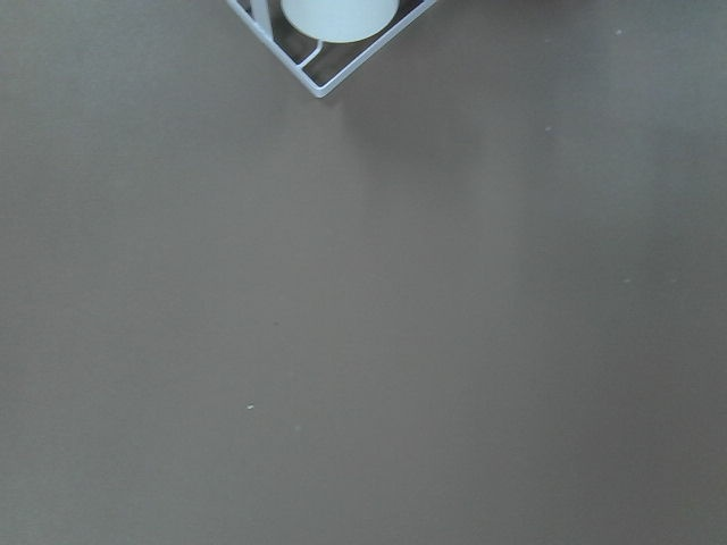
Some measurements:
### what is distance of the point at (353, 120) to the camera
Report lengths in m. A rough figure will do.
~0.42 m

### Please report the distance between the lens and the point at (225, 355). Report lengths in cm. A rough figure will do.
~39 cm

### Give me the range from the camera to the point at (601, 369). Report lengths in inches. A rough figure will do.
~16 in

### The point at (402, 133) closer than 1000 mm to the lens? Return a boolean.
True

